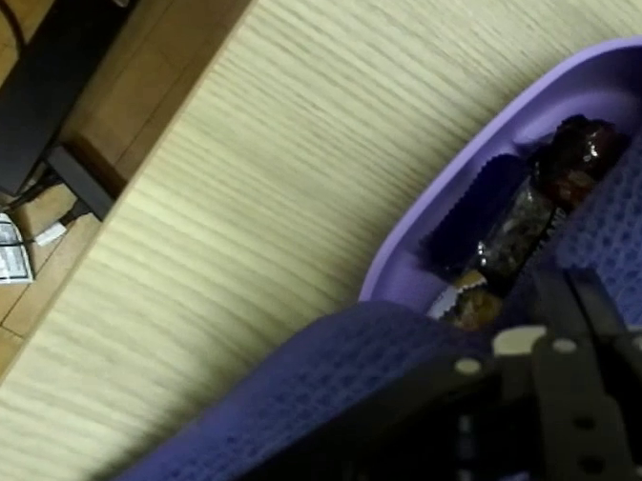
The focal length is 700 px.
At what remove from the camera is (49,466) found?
0.244 metres

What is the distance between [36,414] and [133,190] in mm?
78

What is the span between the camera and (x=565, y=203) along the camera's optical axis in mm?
227

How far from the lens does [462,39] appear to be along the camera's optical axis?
9.48 inches

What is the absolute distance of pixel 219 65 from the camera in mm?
232

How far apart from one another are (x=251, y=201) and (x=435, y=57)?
80 mm

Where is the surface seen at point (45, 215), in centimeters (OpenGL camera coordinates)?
(-32.9, 3.0, -92.1)

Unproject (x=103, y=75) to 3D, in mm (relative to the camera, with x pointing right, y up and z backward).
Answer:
(-263, 204, -925)

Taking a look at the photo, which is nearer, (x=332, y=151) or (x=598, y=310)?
(x=598, y=310)

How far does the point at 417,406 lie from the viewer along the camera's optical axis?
10.9 centimetres

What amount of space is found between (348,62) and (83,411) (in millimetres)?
144

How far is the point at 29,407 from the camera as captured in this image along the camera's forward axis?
0.789 feet

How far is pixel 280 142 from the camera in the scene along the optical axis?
0.782 ft

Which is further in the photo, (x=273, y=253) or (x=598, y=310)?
(x=273, y=253)

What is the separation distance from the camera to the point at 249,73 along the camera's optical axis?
0.767ft

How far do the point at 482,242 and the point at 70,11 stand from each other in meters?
0.738

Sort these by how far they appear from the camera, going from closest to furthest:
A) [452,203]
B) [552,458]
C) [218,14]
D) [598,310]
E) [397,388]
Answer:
[552,458]
[397,388]
[598,310]
[452,203]
[218,14]

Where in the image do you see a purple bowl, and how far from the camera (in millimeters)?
(634, 87), 234 millimeters
